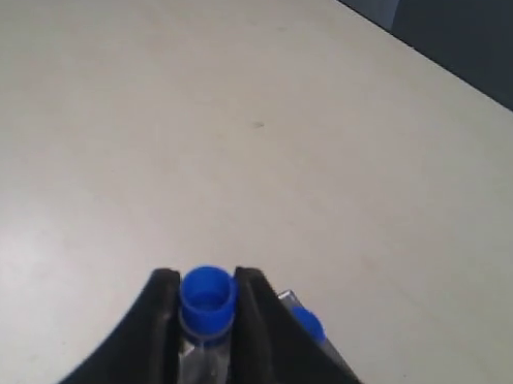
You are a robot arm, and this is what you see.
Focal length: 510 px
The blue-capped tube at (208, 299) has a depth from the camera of 11 cm.
